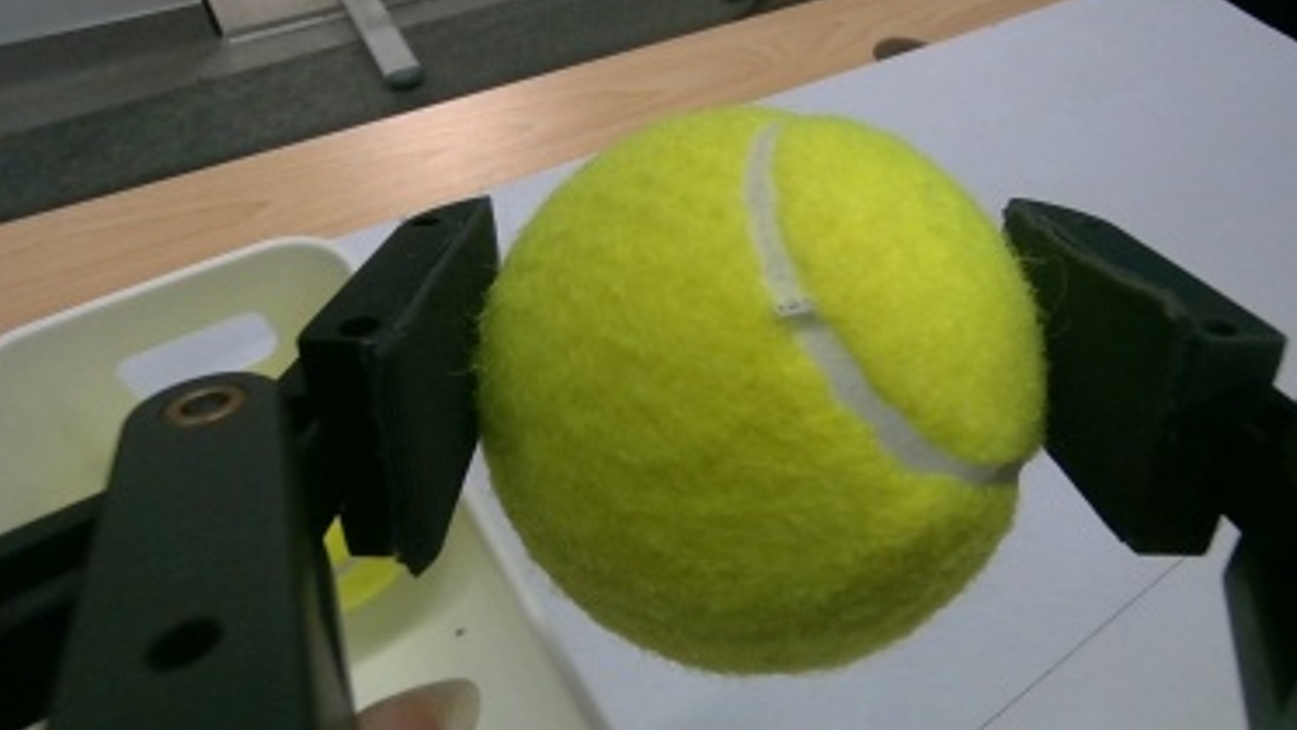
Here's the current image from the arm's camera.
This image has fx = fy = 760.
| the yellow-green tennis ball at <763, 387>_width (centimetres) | 6.5 |
